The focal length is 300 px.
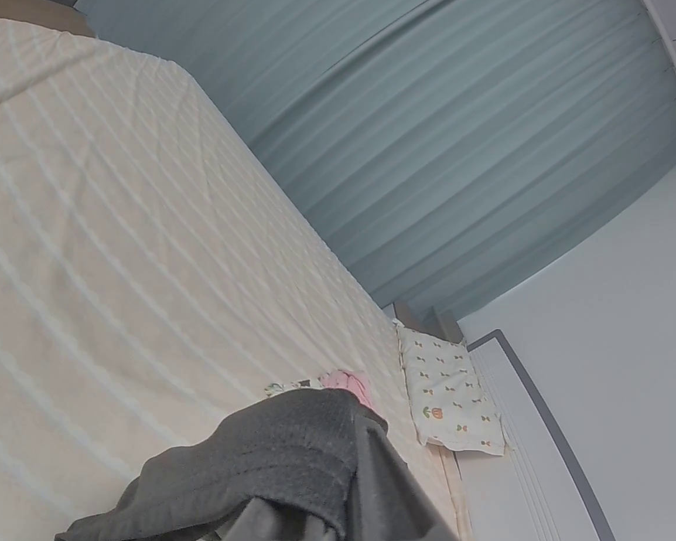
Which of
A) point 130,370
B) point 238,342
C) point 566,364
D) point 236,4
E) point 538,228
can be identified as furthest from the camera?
point 538,228

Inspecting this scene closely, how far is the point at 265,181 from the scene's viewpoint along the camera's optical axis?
120.3 centimetres

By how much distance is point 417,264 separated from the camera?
1760mm

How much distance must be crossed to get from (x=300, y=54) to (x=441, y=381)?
1712 mm

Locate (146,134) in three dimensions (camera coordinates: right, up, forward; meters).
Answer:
(-0.495, 0.350, 0.666)

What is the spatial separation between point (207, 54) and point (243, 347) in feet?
5.411

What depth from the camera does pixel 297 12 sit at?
1.264m

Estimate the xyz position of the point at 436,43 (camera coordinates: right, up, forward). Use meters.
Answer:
(0.499, 1.151, 1.274)

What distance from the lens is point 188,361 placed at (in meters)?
0.448

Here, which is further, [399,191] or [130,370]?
[399,191]

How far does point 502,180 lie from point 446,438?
133.0cm

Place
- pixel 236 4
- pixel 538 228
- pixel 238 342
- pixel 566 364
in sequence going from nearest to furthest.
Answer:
pixel 238 342 < pixel 566 364 < pixel 236 4 < pixel 538 228

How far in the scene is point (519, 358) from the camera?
1.320 m

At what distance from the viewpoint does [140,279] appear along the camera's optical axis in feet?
1.477

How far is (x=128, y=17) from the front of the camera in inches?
50.13

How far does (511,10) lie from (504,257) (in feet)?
4.617

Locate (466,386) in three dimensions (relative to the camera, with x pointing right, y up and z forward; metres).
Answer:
(0.564, -0.511, 1.229)

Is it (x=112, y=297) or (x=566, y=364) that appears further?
(x=566, y=364)

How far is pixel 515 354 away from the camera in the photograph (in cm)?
133.3

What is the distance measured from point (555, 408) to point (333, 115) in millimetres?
1688

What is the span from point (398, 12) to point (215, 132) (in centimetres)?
111.3

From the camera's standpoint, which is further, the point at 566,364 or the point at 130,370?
the point at 566,364

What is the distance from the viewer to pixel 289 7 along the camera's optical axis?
125.6 cm
